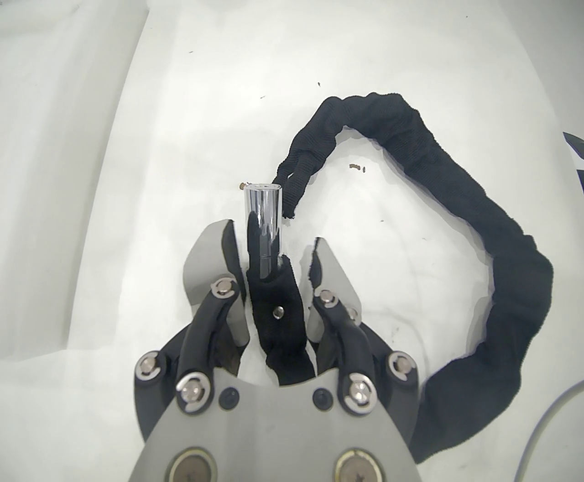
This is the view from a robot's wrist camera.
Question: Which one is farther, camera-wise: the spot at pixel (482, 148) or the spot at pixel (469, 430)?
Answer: The spot at pixel (482, 148).

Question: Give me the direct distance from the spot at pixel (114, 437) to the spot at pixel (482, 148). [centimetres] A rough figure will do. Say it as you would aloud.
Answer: Thirty-three centimetres.

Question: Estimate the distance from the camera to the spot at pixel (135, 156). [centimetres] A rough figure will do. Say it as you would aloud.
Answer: Fifteen centimetres.

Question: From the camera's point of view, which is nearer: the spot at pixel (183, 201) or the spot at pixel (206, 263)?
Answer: The spot at pixel (206, 263).

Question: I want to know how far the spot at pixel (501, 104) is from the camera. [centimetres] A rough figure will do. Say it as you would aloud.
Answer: Seventeen centimetres.

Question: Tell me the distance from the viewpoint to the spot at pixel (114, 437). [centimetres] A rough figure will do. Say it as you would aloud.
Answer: Twelve centimetres.

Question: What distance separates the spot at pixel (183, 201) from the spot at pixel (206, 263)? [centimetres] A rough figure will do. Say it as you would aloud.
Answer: Seven centimetres.

